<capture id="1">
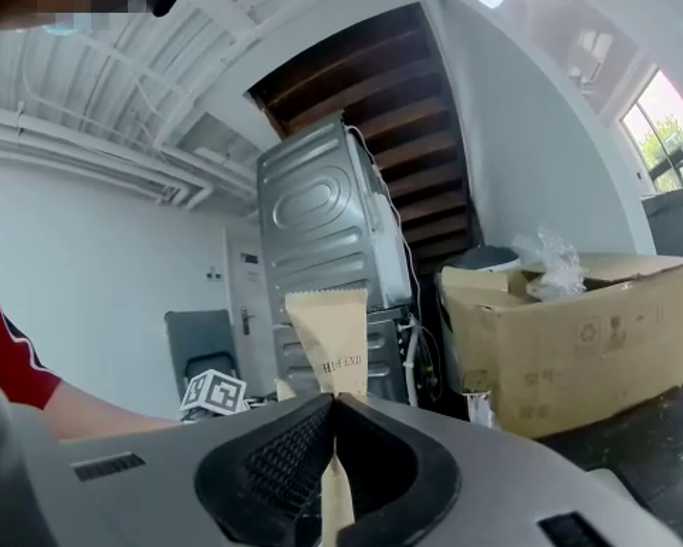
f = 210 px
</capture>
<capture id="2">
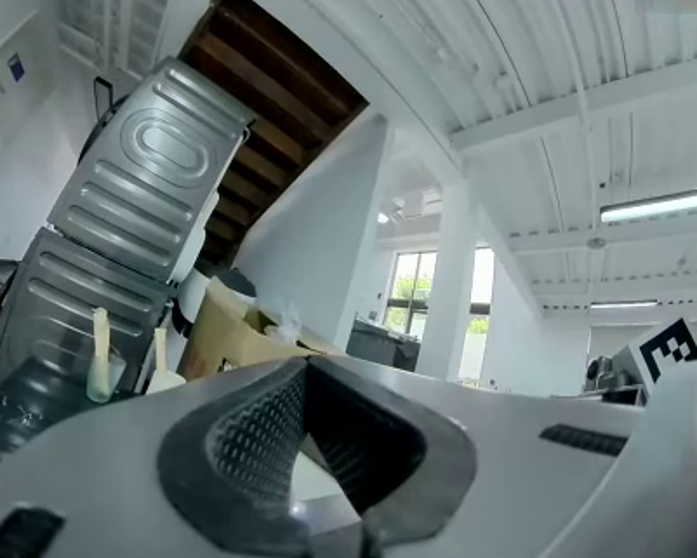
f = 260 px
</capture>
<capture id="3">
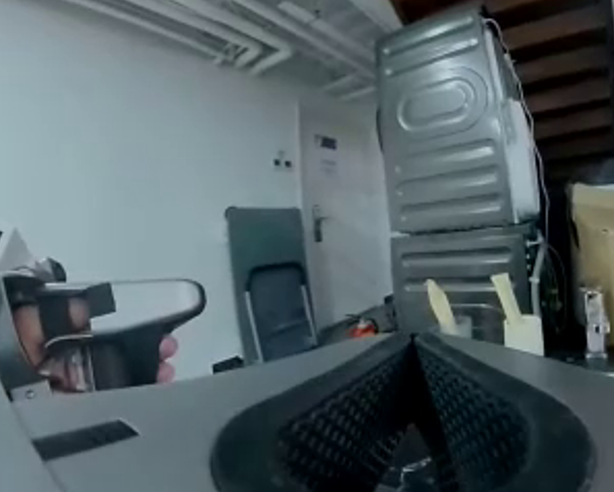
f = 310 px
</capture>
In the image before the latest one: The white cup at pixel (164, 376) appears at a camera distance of 0.54 metres.
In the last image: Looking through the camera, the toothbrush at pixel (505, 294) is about 0.62 metres away.
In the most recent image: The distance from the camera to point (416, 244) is 1.08 metres.
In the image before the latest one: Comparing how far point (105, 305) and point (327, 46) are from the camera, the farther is point (327, 46).
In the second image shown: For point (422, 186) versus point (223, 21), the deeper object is point (422, 186).
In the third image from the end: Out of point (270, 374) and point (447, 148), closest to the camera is point (447, 148).
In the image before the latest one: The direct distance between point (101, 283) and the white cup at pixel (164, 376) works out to 0.41 metres.
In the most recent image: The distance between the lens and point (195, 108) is 2.12 metres.
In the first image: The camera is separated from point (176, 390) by 1.41 metres.
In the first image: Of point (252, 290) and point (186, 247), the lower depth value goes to point (186, 247).
